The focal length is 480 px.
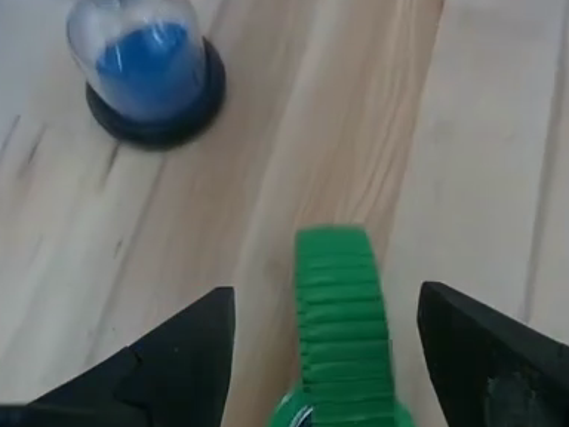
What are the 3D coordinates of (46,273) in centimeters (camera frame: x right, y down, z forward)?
(-7.3, 1.8, 14.7)

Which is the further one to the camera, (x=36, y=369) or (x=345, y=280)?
(x=36, y=369)

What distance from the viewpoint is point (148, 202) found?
0.503 ft

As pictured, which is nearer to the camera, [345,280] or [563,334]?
[345,280]

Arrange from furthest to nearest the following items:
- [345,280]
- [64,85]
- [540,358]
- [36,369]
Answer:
[64,85] > [36,369] > [345,280] > [540,358]

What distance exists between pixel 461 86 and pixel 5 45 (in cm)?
16.1

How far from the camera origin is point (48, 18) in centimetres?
17.4

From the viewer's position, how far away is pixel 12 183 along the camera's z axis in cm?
15.5

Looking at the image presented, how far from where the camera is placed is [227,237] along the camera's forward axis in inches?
5.89

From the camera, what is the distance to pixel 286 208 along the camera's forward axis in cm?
15.2

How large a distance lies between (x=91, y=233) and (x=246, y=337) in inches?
2.31

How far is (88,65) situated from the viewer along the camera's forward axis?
138 mm

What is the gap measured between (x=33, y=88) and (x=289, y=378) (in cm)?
12.9

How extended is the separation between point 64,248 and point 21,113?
0.051 m

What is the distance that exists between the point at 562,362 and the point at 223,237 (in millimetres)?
102

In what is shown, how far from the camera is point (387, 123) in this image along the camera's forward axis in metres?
0.161

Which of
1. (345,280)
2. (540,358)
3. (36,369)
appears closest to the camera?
(540,358)

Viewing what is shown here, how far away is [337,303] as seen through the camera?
109 millimetres

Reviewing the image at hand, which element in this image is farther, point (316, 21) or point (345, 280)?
point (316, 21)

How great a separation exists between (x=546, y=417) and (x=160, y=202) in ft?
0.397

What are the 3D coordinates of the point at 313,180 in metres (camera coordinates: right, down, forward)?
(0.009, -0.011, 0.155)

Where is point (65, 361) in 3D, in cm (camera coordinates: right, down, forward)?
(-6.4, 4.3, 13.9)

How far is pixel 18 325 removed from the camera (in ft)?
0.466
